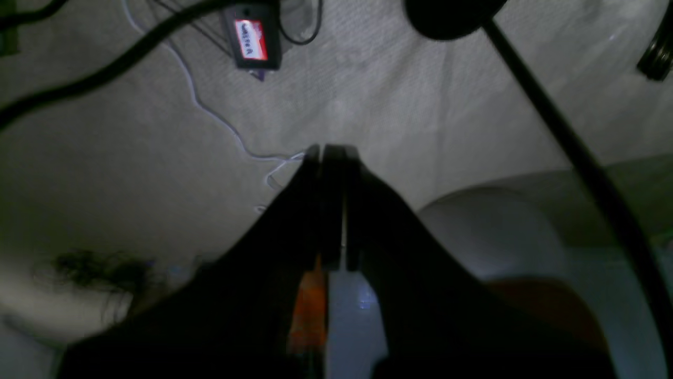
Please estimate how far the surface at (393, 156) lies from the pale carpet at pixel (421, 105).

I get 16.3 cm.

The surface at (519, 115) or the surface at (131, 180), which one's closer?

The nearer one is the surface at (519, 115).

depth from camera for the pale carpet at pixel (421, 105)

The camera is 66.0 cm from the pale carpet at pixel (421, 105).

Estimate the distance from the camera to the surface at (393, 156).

Approximately 77.8 cm.

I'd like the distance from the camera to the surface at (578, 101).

Around 61.8 cm.

